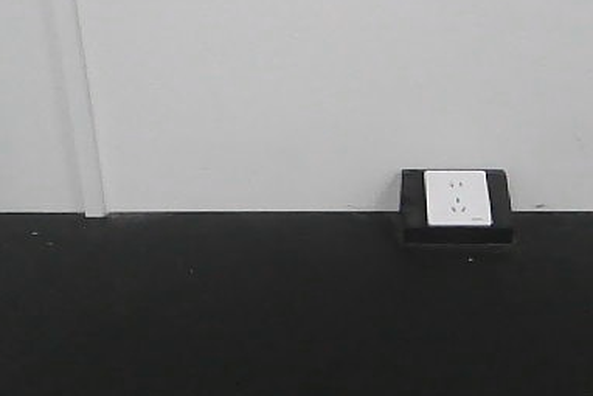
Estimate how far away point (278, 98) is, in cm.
103.4
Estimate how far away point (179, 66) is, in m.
1.009
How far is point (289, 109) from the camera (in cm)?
104.0
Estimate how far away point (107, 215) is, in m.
1.091
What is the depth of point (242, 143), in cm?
105.9
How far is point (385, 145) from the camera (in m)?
1.065
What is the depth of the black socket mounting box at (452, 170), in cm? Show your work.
Physical size: about 14.3 cm
Opposite edges: (401, 171), (503, 170)
Size in the image = sqrt((503 - 401)^2 + (171 - 170)^2) = 102 px
Focal length: about 760 px
Depth = focal length * physical size / size in the image = 760 * 14.3 / 102 = 106.5 cm
